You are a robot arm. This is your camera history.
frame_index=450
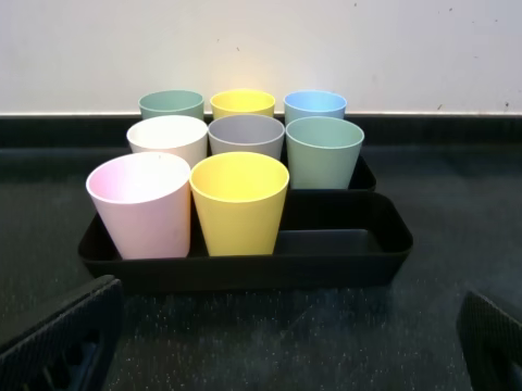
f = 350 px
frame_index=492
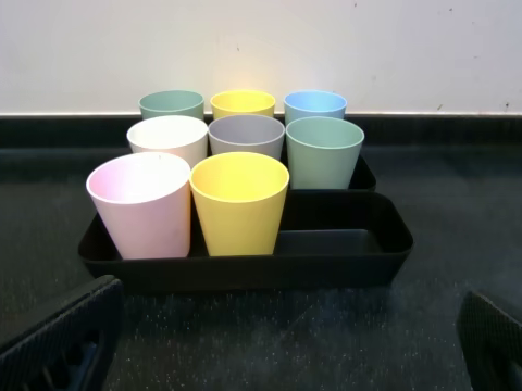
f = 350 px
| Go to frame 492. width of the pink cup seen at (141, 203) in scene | 2.6 inches |
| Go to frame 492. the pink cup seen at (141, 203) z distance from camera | 9.3 inches |
